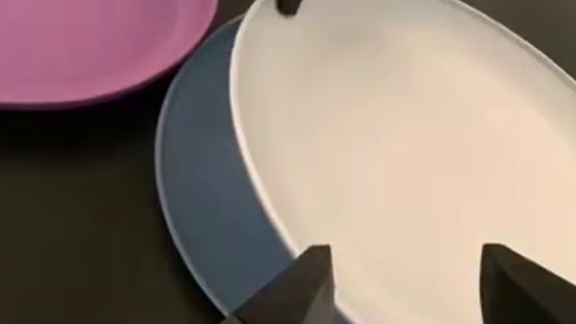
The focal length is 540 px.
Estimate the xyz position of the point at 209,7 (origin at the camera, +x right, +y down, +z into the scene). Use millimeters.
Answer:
(-46, -93, 339)

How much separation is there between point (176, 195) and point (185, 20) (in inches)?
4.75

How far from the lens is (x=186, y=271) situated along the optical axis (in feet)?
0.875

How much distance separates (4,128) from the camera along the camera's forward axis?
29.0cm

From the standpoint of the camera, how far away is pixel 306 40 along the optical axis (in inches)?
10.34

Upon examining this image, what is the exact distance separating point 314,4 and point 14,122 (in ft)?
0.538

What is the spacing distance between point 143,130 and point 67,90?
4.1 centimetres

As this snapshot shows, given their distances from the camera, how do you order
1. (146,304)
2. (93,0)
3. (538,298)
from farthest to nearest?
(93,0)
(146,304)
(538,298)

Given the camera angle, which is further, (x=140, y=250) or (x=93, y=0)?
(x=93, y=0)

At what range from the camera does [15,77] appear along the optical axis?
0.993ft

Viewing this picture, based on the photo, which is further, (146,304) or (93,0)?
(93,0)

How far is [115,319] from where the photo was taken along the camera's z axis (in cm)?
24.9

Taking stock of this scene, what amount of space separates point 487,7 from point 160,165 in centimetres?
30.2

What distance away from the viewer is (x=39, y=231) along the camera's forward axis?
26.4cm

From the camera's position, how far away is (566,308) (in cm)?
7.0

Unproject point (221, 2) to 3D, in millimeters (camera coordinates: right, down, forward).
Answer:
(-43, -105, 370)

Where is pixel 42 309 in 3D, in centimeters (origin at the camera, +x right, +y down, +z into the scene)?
(-10.6, 6.5, 24.5)

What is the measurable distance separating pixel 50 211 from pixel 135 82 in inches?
3.04

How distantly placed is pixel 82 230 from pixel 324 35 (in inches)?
5.91

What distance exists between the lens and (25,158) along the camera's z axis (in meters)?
0.283

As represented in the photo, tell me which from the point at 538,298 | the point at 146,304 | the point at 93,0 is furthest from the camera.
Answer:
the point at 93,0

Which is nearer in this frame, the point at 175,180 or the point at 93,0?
the point at 175,180

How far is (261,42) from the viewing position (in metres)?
0.245
